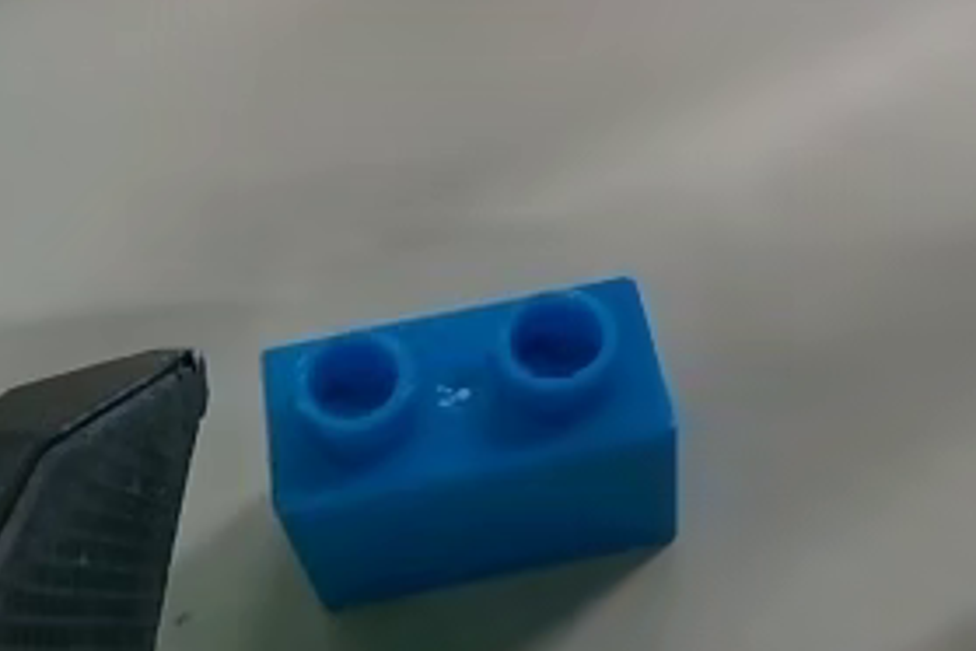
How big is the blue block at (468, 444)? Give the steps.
True size ≈ 3.0 cm
Edge pixels: (273, 484), (671, 404)
Size in the image = √((671 - 273)² + (484 - 404)²) = 406 px
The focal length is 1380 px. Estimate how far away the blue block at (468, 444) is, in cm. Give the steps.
Depth = focal length × true size / size in the image = 1380 × 3.0 / 406 = 10.2 cm
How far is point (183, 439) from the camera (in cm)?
10.2
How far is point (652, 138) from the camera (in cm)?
14.2
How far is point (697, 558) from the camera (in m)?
0.12
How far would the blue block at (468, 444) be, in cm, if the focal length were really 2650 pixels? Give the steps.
Depth = focal length × true size / size in the image = 2650 × 3.0 / 406 = 19.6 cm
